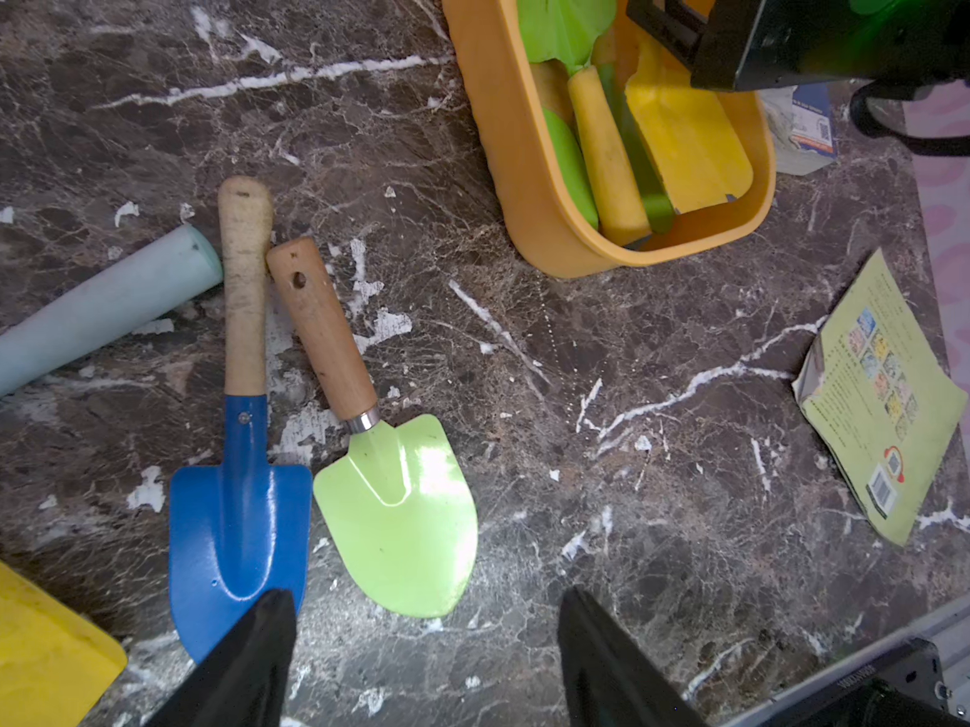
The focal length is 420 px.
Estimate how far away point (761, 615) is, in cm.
30.5
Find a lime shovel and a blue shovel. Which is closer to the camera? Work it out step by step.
Lime shovel: at (395, 498), depth ≈ 22.0 cm
Blue shovel: at (241, 504), depth ≈ 19.2 cm
Depths: 19.2 < 22.0
Answer: blue shovel
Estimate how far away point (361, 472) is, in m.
0.215
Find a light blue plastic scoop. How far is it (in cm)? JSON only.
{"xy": [61, 337], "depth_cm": 16.6}
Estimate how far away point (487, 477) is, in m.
0.243
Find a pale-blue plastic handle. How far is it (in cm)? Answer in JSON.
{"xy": [174, 269], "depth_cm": 17.2}
